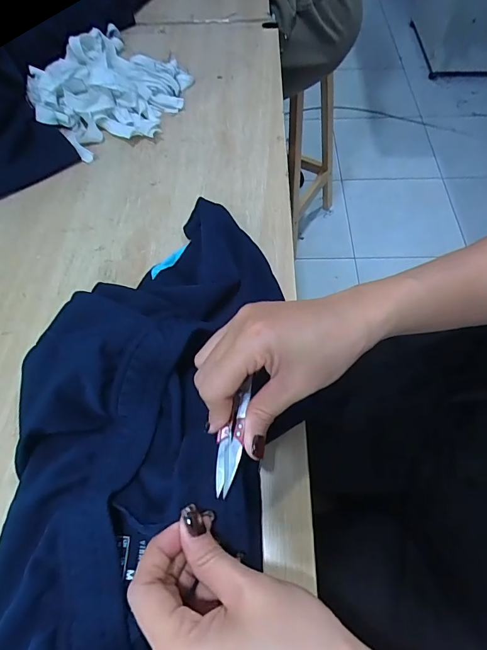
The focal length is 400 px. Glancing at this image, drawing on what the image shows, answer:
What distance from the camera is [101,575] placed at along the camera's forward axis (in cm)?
26.2

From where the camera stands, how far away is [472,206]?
4.945 feet

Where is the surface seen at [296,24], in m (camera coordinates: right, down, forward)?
(0.092, -0.525, 0.699)

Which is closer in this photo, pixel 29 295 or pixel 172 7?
pixel 29 295

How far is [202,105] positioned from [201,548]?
21.49 inches

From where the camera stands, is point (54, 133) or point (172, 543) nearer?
point (172, 543)

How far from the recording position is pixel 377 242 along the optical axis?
55.60 inches

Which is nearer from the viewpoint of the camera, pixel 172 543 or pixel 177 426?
pixel 172 543

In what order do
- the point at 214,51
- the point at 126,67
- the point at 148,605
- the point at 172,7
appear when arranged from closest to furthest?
the point at 148,605
the point at 126,67
the point at 214,51
the point at 172,7

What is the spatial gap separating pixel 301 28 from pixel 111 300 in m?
0.656

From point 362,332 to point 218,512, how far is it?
0.479 feet

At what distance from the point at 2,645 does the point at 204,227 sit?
1.150 feet

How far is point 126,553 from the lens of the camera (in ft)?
0.905

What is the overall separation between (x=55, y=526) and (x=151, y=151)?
1.373ft

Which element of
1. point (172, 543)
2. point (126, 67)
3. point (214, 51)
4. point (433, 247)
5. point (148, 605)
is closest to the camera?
point (148, 605)

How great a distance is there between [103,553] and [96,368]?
127 millimetres

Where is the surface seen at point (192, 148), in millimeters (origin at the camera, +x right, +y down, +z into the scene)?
(-66, -226, 513)

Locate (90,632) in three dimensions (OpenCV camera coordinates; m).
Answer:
(-0.093, 0.186, 0.242)

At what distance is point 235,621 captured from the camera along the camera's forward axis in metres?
0.182

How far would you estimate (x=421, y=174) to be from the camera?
157.6 cm

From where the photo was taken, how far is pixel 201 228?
1.350ft

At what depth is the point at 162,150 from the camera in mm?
503

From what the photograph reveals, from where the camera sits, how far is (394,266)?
55.53 inches
